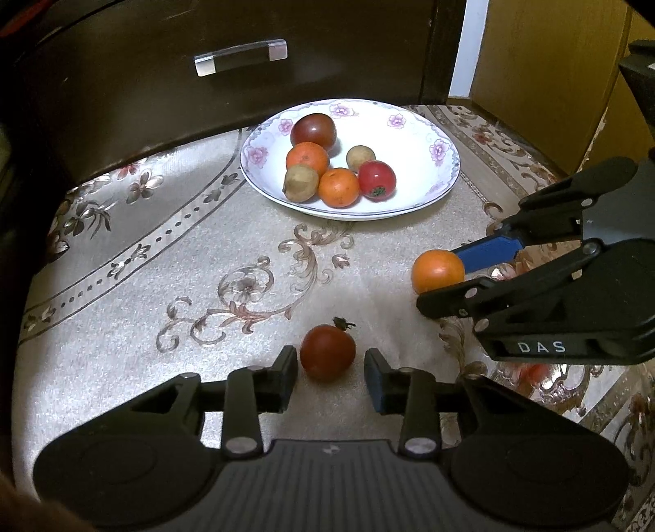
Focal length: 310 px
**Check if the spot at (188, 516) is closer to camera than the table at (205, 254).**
yes

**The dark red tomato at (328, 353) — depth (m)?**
I'd say 0.14 m.

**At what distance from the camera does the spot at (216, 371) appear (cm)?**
16 cm or so.

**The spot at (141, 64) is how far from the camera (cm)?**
Roughly 19 cm.

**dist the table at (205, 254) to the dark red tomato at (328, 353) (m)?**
~0.12 m

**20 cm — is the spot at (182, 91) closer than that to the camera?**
no

